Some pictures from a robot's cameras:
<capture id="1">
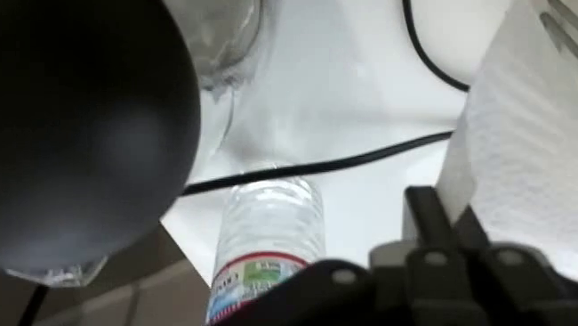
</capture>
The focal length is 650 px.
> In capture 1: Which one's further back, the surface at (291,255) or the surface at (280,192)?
the surface at (280,192)
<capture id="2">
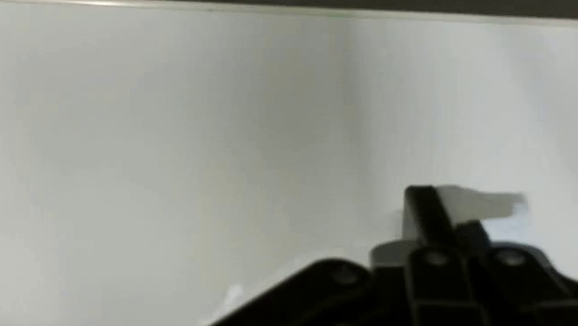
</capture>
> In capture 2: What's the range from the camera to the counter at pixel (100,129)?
216 mm
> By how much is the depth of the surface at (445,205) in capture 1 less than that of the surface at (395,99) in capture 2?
77 mm
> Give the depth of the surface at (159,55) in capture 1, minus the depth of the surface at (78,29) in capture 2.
-32 mm
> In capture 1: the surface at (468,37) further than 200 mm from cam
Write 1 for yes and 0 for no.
1
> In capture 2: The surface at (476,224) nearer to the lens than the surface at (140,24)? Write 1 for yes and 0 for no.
1
